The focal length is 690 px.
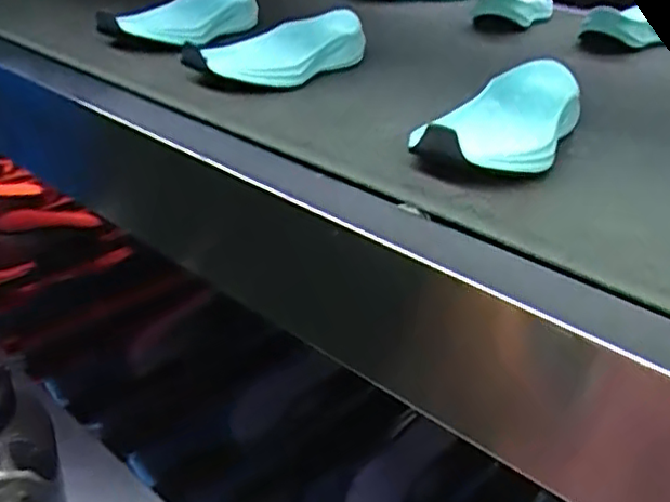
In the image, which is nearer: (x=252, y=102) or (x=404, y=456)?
(x=252, y=102)

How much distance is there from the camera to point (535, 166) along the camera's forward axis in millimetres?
448

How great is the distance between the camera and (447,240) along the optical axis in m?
0.55

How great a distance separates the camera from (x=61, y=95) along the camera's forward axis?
56.4cm

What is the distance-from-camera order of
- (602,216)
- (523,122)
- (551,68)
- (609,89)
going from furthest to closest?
(609,89), (551,68), (523,122), (602,216)

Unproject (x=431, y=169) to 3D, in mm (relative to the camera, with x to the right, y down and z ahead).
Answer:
(62, -52, 441)

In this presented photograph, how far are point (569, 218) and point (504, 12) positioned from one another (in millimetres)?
538

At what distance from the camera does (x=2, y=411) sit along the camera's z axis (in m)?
0.55

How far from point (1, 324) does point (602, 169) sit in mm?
1011

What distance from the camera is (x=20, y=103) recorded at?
2.015ft

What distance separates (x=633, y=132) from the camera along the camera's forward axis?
0.57 metres

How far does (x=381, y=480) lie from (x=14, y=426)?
1.291 feet

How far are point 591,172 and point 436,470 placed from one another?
1.416ft

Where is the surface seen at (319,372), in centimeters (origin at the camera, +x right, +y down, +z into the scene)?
(-2.0, 15.9, 89.9)

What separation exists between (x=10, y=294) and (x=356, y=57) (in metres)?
0.83

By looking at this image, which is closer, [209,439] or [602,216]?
[602,216]

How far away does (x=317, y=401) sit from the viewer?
2.972ft

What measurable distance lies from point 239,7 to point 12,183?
3.082 ft

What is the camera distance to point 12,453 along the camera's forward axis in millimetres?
667

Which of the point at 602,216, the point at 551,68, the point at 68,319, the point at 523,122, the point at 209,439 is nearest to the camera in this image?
the point at 602,216

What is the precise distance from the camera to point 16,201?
1294 mm

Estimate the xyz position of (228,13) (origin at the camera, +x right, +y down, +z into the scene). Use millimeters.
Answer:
(-113, -253, 734)

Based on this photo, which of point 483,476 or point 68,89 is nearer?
point 68,89
